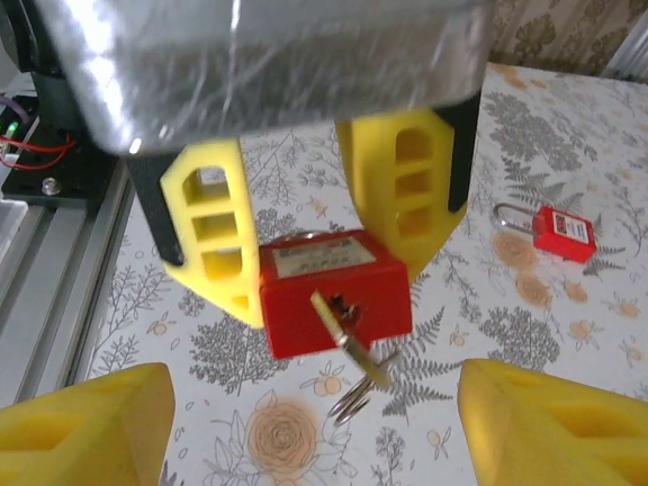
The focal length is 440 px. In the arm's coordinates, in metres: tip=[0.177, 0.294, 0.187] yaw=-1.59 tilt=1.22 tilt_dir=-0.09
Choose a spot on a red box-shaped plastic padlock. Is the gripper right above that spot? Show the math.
Red box-shaped plastic padlock: pixel (354, 272)
Spot straight below the gripper: (317, 383)
Offset right in the picture ≈ 0.009 m
Offset up in the picture ≈ 0.027 m
Picture right, in the arm's axes = (cos(yaw), sin(yaw)) = (cos(-1.59), sin(-1.59)) = (-0.019, -1.000)
Picture up, in the arm's axes = (-sin(yaw), cos(yaw)) = (1.000, -0.019)
Move = offset right × picture right + offset up × picture up = 0.009 × (-0.019, -1.000) + 0.027 × (1.000, -0.019) = (0.027, -0.010) m
Goal = tip + move = (0.177, 0.294) + (0.027, -0.010) = (0.204, 0.284) m
Distance to move = √(0.027² + (-0.010)²) = 0.029 m
Lined up (within 0.02 m)? 0.029 ≥ 0.02, so no
